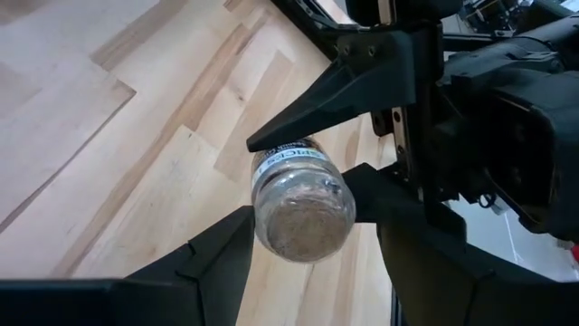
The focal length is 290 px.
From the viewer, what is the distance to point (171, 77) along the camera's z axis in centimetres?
27.6

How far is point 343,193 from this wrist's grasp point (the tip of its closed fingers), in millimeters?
13

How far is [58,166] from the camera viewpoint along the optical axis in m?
0.194

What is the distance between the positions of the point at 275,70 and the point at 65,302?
37.7 cm

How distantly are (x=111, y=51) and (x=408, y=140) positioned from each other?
9.80 inches

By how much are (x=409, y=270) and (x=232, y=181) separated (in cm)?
21.5

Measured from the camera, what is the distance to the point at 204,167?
0.264 meters

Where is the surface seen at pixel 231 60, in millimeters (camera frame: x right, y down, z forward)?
(-70, -122, 337)

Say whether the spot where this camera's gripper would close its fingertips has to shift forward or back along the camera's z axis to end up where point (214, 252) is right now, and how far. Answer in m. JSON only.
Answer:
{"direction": "back", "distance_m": 0.041}

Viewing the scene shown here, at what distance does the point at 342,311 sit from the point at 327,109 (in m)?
0.253

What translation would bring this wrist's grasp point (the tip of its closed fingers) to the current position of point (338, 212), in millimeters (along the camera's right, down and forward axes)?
(7, -2, -4)

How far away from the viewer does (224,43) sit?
0.341 m

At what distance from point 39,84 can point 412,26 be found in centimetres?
24.3

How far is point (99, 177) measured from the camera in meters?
0.207

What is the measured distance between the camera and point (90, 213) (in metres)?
0.196

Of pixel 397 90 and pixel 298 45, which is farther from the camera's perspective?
pixel 298 45

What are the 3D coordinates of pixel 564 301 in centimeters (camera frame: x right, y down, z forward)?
(3.9, 1.9, 4.1)

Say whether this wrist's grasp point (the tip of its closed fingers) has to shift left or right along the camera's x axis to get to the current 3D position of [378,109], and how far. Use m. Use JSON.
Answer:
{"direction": "right", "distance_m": 0.028}

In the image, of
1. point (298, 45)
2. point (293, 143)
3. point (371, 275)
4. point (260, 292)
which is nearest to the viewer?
point (293, 143)

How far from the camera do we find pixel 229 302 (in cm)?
7.7

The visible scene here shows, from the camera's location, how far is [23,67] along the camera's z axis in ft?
0.662

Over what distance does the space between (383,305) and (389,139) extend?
0.924 ft

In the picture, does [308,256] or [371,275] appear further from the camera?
[371,275]

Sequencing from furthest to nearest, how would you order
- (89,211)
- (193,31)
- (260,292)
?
1. (193,31)
2. (260,292)
3. (89,211)

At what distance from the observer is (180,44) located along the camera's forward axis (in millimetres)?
298

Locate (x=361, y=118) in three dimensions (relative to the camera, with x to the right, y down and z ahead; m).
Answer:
(0.115, -0.079, 0.485)

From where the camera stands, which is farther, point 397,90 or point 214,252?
point 397,90
